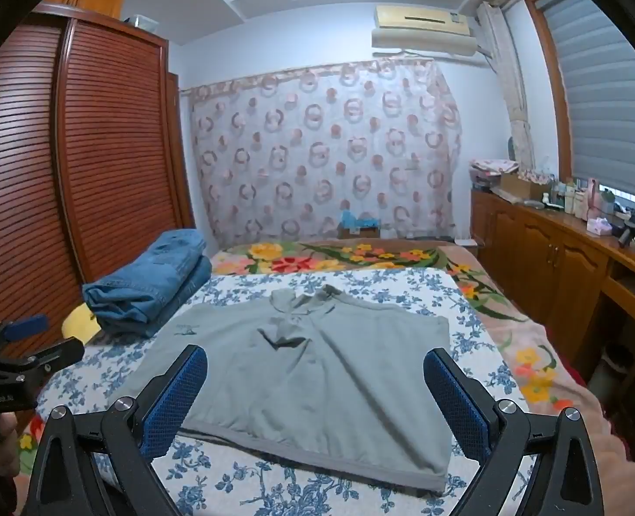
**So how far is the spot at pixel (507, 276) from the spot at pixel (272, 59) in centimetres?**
~246 centimetres

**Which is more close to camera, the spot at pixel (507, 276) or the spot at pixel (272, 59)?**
The spot at pixel (507, 276) is in front.

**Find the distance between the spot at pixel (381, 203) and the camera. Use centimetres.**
Roughly 213 centimetres.

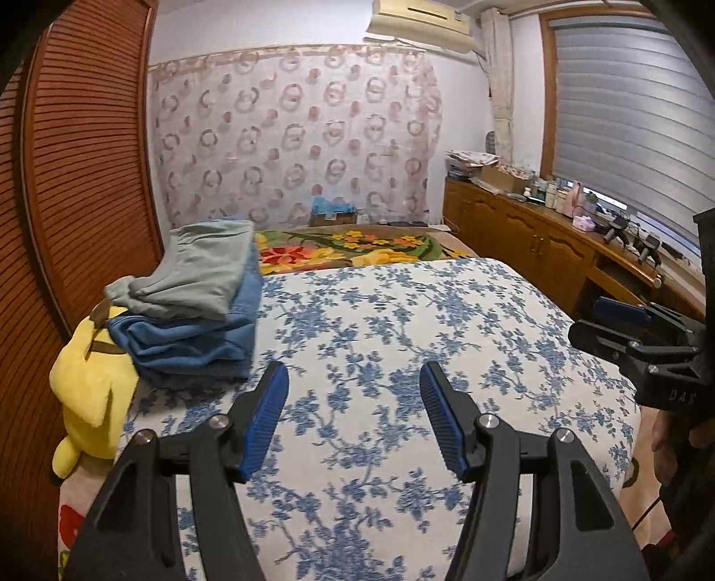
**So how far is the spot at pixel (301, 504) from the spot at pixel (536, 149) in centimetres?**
~231 centimetres

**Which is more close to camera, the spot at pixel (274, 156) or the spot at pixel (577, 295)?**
The spot at pixel (577, 295) is in front.

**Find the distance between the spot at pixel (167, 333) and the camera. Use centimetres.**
Roughly 22 centimetres.

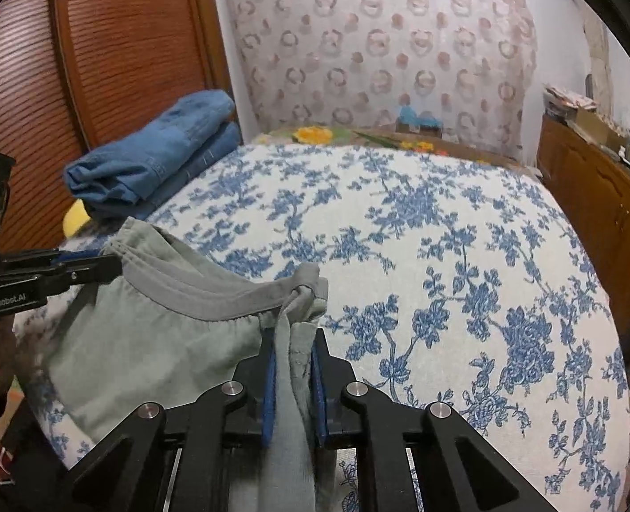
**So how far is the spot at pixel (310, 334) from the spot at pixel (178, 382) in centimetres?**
~9 centimetres

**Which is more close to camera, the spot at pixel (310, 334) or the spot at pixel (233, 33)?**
The spot at pixel (310, 334) is in front.

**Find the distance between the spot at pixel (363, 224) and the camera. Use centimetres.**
Roughly 24 centimetres.

